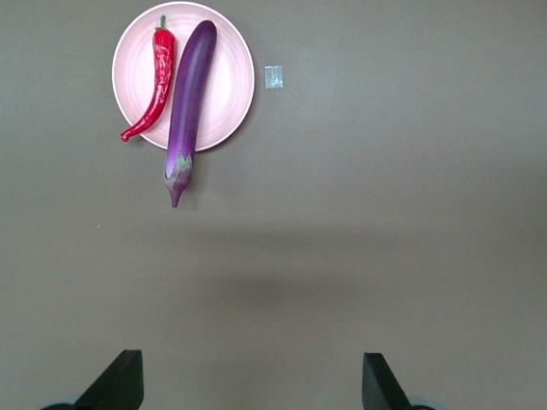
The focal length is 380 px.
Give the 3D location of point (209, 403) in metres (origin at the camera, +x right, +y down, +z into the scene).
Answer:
(-0.107, 0.333, 0.612)

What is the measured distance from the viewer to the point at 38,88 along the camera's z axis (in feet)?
1.812

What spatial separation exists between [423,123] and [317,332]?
1.154ft

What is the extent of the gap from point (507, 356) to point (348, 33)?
0.549 metres

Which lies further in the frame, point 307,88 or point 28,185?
point 28,185

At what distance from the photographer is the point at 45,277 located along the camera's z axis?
594 mm

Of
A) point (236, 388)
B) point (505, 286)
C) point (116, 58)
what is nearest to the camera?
point (116, 58)

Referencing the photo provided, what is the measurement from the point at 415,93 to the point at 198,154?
322 millimetres

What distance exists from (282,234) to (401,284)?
0.652 feet

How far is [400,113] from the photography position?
0.531 m

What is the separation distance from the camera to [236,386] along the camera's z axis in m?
0.605

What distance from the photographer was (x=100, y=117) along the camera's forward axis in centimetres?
55.4

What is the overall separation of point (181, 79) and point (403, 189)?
346 mm

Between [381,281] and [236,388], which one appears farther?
[236,388]

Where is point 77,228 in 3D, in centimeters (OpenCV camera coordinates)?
(-30.4, 3.6, 57.9)

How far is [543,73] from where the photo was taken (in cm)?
51.3

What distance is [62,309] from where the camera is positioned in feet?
1.970

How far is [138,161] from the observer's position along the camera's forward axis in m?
0.561

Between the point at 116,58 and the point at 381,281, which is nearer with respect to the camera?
the point at 116,58

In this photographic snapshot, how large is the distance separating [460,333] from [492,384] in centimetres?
10.5

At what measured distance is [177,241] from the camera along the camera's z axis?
1.884 ft

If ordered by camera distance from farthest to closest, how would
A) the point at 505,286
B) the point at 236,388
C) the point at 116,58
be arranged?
the point at 236,388 → the point at 505,286 → the point at 116,58

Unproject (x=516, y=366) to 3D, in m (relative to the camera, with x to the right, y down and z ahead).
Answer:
(0.387, 0.256, 0.575)
